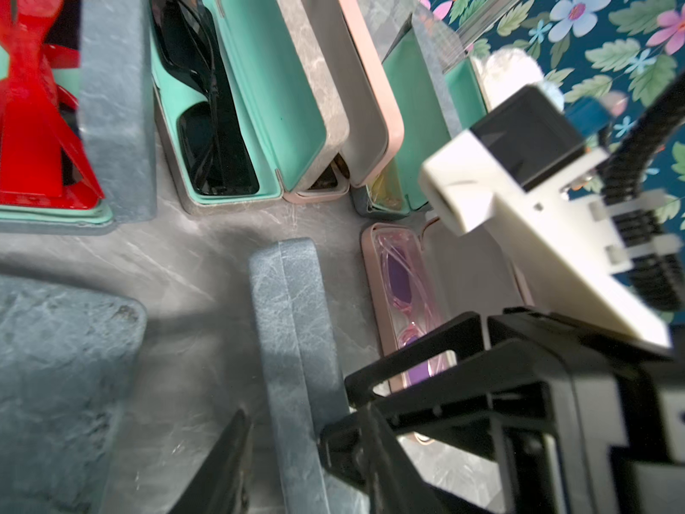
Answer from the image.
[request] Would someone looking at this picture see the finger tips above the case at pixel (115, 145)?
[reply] No.
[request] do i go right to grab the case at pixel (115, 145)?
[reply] No.
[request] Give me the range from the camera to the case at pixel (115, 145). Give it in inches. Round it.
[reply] Roughly 3 in from the viewpoint.
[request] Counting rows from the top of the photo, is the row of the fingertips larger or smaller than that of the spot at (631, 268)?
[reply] The row number is larger for the fingertips.
